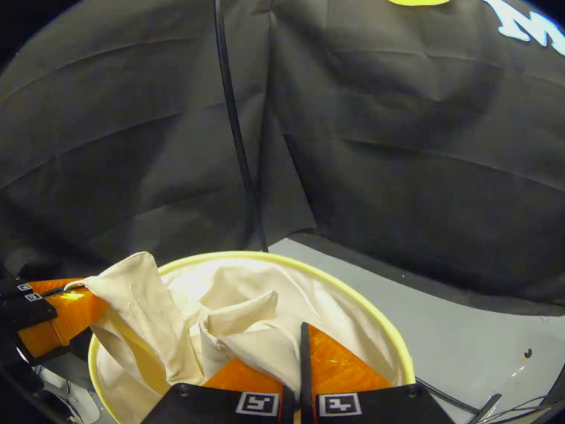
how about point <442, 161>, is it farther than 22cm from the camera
Yes
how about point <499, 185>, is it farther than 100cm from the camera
No
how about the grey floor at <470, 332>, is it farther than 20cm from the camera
Yes
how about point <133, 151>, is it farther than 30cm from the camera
Yes
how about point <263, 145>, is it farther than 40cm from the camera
Yes
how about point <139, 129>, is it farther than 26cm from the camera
Yes
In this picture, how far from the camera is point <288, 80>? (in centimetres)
75.1cm
